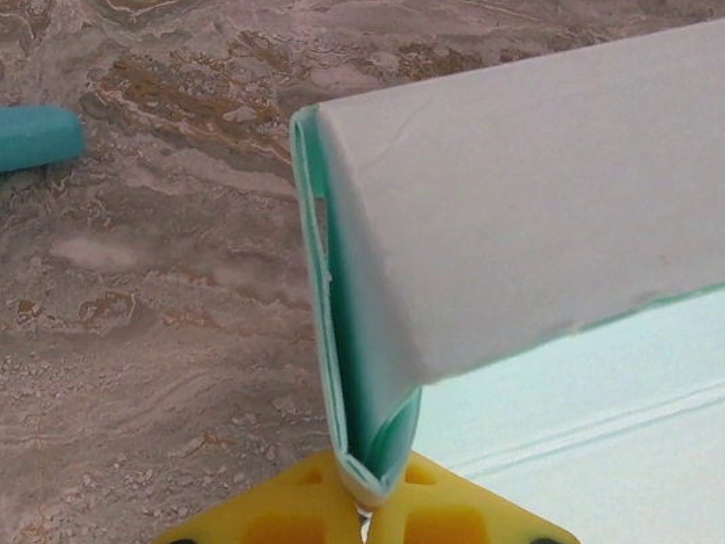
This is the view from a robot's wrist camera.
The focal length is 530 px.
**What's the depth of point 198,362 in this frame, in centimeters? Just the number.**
22.4

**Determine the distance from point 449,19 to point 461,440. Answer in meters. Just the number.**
0.274

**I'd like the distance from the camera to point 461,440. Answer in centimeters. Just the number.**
15.1

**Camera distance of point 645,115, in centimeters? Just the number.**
7.7

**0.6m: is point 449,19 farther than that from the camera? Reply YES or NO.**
NO.

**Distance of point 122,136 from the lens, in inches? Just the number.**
9.6

